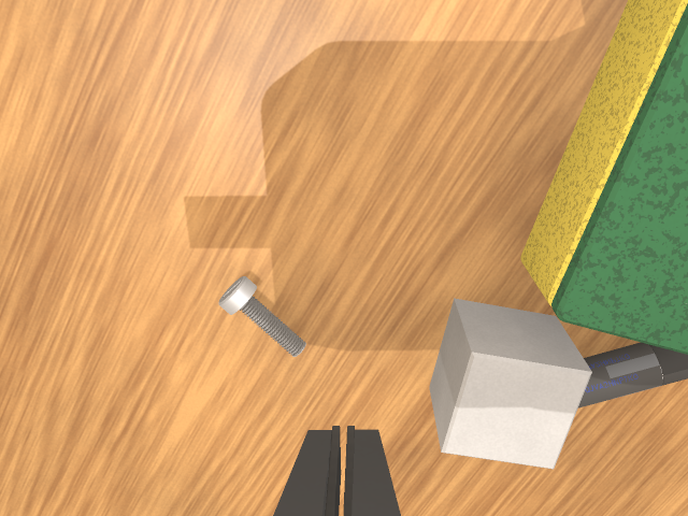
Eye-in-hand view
Guess how far point (602, 302) is from the lens. (Unit: centimeters) Roughly 13.8 cm.
What's the camera's distance to the bolt @ (260, 315)? (Unit: centimeters) Around 17.6 cm.
Let me check the distance from the bolt @ (260, 315) to the battery @ (640, 371). (Unit: centimeters) Approximately 11.5 cm.
Judging from the image, how far is the cube @ (505, 385) from point (565, 72)? (Unit: centimeters) They're about 8.5 cm apart.
How much distance lies between point (643, 440) and point (47, 287), point to point? (Unit: centimeters) Around 20.2 cm, point to point.
What distance separates point (565, 72) from the camera? (Unit: centimeters) Somewhere near 15.4 cm.
